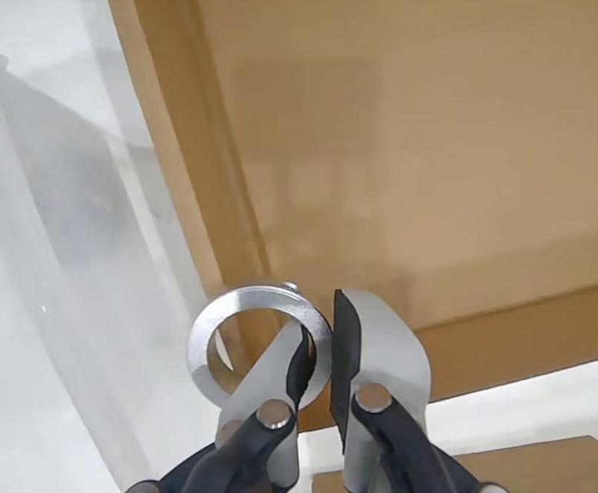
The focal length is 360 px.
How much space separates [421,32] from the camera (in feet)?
0.591

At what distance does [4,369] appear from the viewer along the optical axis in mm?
212

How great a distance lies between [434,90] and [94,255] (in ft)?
0.656

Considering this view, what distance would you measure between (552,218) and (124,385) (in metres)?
0.276

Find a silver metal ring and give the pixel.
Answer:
(256,345)

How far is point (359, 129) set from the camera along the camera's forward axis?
188 millimetres

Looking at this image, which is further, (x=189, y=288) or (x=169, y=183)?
(x=189, y=288)

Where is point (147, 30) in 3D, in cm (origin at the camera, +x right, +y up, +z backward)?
(-4.6, 6.4, -11.6)

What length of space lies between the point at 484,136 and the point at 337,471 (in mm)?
231

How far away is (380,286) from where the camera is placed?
20.0 centimetres

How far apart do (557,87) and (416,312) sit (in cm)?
14.6

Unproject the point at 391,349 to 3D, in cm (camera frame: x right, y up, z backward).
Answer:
(2.4, -2.8, -8.9)

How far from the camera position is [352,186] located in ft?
0.631

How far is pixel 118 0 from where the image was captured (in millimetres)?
110

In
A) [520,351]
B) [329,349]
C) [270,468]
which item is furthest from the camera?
[520,351]

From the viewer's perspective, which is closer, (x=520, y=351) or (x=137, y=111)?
(x=520, y=351)

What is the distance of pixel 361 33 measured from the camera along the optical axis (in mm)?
181

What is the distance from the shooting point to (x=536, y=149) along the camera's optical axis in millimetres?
189
